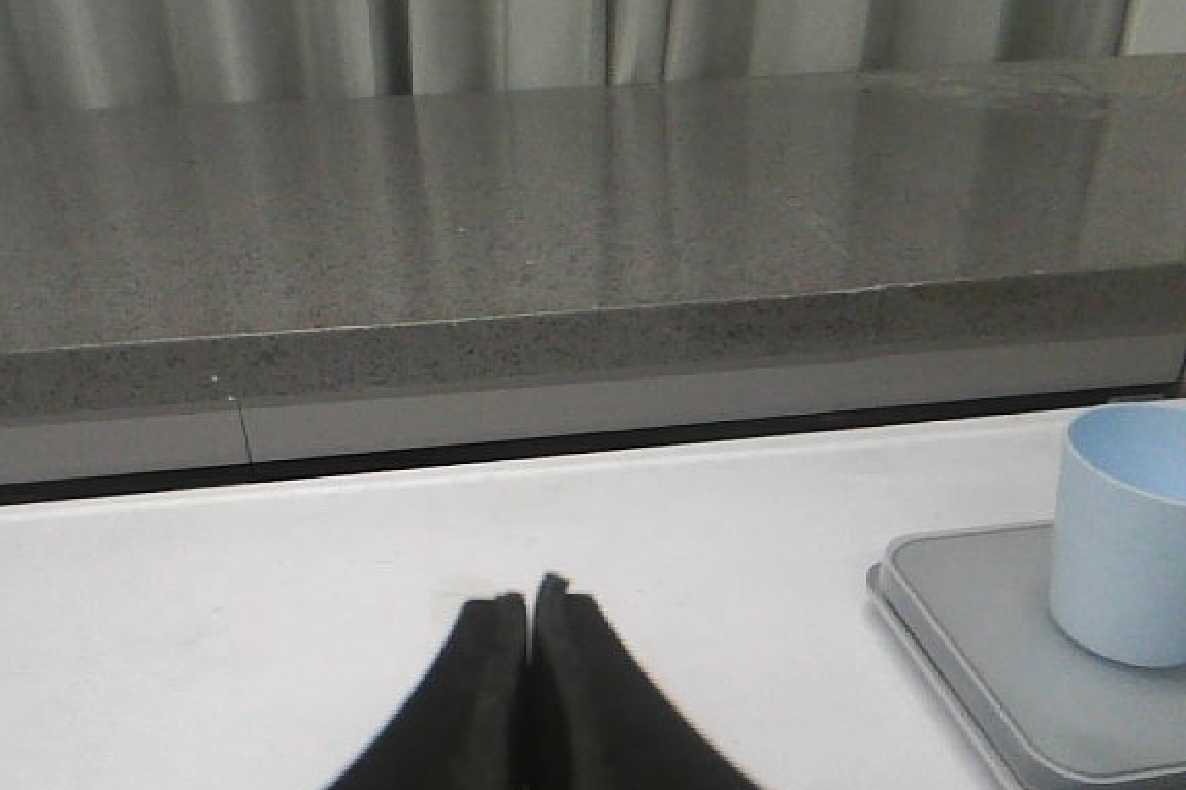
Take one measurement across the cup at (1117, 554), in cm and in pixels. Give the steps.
True size ~ 9.7 cm
Endpoints: (1117, 405), (1117, 661)
Size in pixels = 661 - 405 = 256 px
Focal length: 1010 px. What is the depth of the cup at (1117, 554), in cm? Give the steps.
Depth = focal length * true size / size in pixels = 1010 * 9.7 / 256 = 38.3 cm
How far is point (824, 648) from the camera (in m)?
0.461
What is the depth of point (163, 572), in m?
0.526
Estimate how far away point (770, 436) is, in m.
0.628
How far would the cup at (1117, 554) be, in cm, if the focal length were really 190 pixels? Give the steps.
Depth = focal length * true size / size in pixels = 190 * 9.7 / 256 = 7.2 cm
